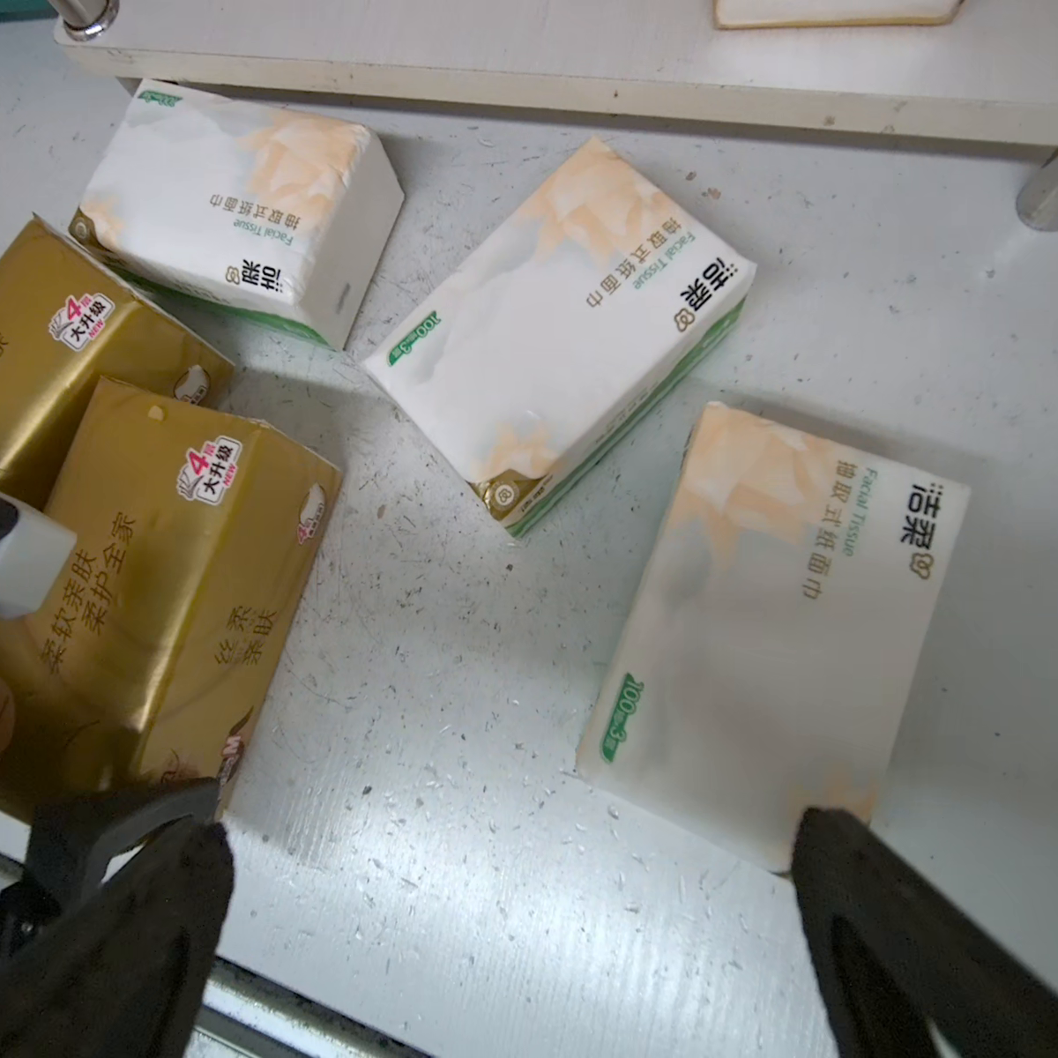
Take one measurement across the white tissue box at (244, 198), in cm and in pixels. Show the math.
Actual size ~ 14.3 cm
Edges: (107, 148), (381, 249)
Size in pixels = sqrt((381 - 107)**2 + (249 - 148)**2) = 292 px
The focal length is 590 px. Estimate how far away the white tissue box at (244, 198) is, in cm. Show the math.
Distance from the camera = focal length * actual size / size in pixels = 590 * 14.3 / 292 = 28.9 cm
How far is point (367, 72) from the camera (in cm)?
27.1
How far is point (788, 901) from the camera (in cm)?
22.8
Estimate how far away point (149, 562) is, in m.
0.22
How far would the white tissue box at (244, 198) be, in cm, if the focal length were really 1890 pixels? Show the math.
Distance from the camera = focal length * actual size / size in pixels = 1890 * 14.3 / 292 = 92.6 cm
